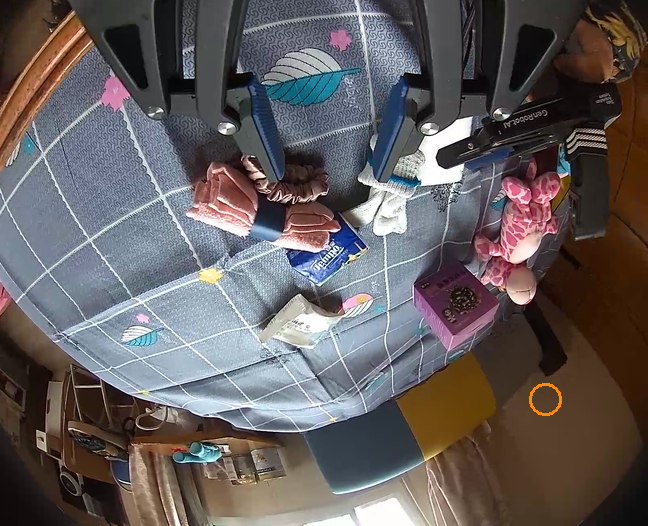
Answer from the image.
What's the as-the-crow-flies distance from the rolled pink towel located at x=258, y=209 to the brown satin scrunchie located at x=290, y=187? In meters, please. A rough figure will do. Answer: 0.03
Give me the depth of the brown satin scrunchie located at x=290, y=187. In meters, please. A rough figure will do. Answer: 0.19
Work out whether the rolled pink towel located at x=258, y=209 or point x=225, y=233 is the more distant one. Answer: point x=225, y=233
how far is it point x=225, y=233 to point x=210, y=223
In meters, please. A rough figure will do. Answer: 0.05
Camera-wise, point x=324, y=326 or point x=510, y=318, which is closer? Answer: point x=324, y=326
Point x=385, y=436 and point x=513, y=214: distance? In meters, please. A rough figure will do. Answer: 0.83
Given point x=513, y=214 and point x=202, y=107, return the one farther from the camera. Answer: point x=513, y=214
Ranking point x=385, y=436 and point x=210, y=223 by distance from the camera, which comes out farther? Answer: point x=385, y=436
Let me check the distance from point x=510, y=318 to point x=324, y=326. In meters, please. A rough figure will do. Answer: 1.04
